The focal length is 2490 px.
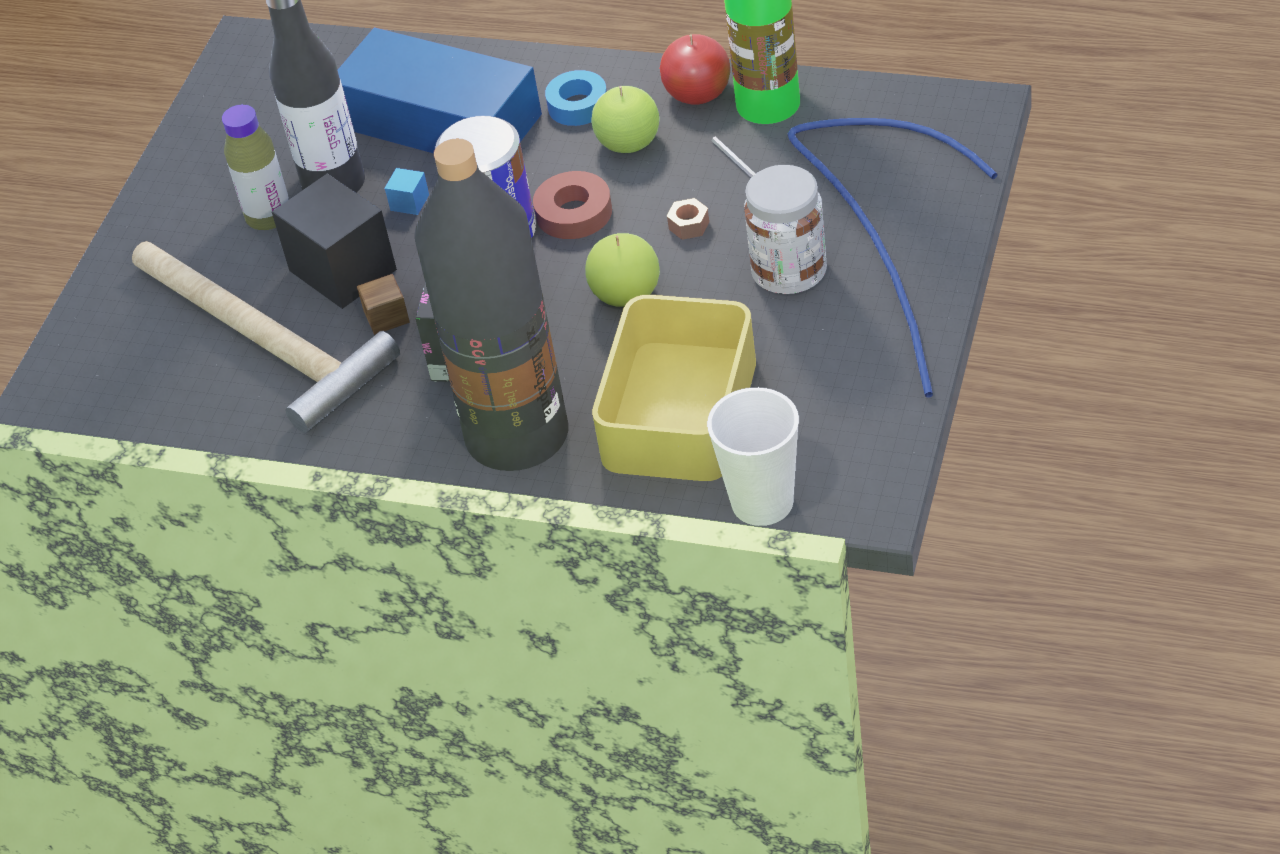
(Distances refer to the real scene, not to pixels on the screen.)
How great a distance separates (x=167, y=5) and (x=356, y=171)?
1762 millimetres

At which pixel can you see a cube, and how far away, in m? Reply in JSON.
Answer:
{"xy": [383, 304], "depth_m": 2.152}

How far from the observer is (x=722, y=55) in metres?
2.302

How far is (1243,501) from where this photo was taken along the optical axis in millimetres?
3012

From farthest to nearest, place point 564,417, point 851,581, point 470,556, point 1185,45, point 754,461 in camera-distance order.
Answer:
point 1185,45 > point 851,581 > point 564,417 > point 754,461 > point 470,556

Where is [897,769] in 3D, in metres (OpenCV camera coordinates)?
(0.291, 0.387, 2.809)

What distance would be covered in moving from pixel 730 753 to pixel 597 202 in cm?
64.0

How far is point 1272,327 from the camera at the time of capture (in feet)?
10.493

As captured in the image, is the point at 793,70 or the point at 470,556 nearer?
the point at 470,556

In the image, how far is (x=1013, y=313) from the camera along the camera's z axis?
3.267m

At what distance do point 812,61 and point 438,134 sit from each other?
57.07 inches

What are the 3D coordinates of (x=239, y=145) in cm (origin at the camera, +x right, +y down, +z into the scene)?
(-35.7, -25.1, 221.5)

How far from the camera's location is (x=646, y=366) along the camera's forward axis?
6.912 feet

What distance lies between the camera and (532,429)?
2019 millimetres

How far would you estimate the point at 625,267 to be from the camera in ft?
6.953

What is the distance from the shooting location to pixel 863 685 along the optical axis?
289.2cm

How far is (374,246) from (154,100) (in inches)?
66.72

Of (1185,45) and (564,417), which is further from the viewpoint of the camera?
(1185,45)
